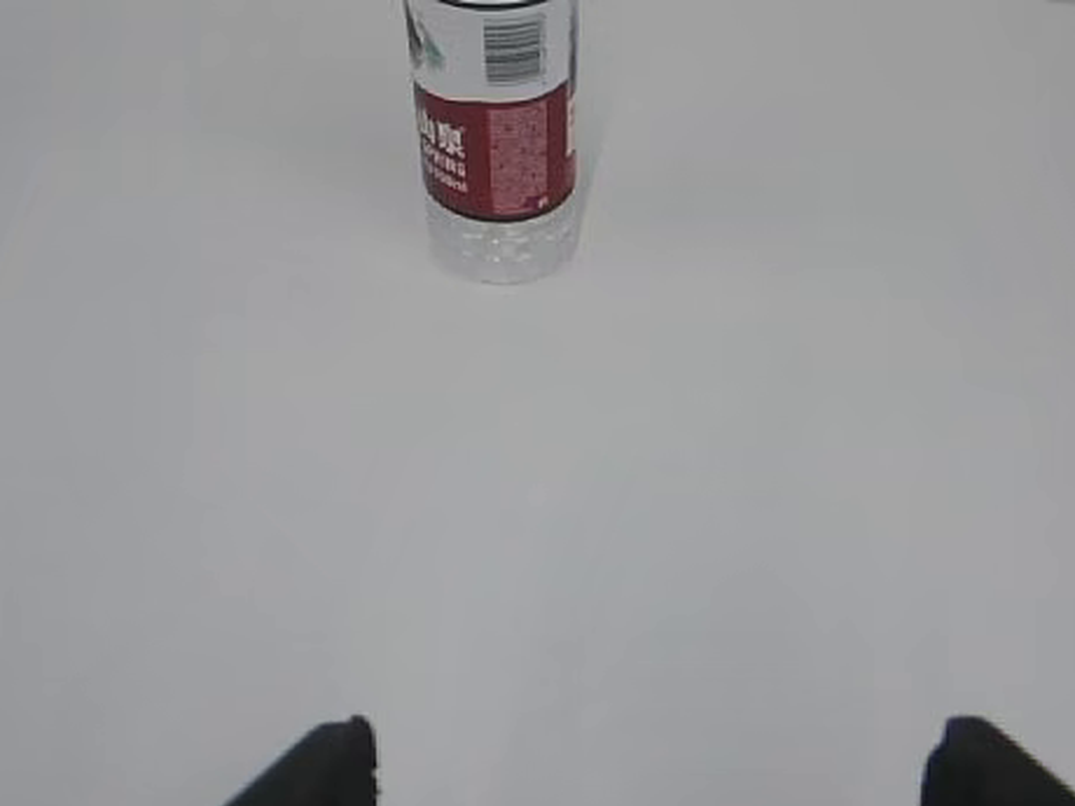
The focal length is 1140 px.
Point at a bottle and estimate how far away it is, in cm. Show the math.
Location: (491, 59)
Endpoints: (421, 141), (573, 141)
Size in pixels = 573 - 421 = 152 px
True size: about 5.8 cm
Depth = focal length * true size / size in pixels = 1140 * 5.8 / 152 = 43.5 cm
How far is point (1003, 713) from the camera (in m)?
0.38
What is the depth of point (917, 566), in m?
0.41
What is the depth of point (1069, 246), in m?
0.53
